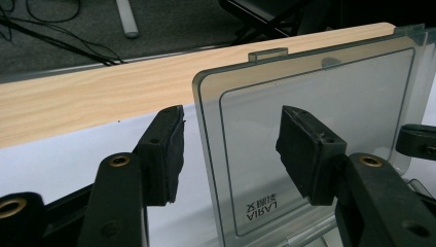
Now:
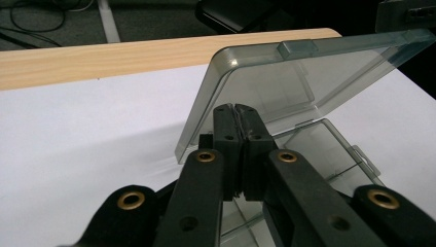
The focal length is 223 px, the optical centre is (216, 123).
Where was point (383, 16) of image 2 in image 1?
out of view
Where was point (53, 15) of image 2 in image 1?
[69, 3]
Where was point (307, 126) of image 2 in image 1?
hidden
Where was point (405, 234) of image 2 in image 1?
on the gripper
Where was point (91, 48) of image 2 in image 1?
[108, 72]
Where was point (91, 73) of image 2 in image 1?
[109, 107]
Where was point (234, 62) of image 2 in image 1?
moved
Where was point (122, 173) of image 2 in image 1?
out of view
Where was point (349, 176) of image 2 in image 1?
out of view
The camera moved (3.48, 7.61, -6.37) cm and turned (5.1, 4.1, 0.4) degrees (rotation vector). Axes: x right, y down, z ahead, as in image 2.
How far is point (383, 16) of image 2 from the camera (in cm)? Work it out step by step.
In image 1: out of view, so can't triangulate
Depth by eye ≈ 18.2 cm
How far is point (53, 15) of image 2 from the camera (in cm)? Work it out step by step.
In image 1: (69, 3)
Lens distortion: small
Without the rotation = (69, 3) rotated by (-5.1, -4.1, -0.4) degrees = (51, 23)
Disparity in y = 23 - 15 = 8 px, too small to triangulate
Depth by eye ≈ 128.5 cm
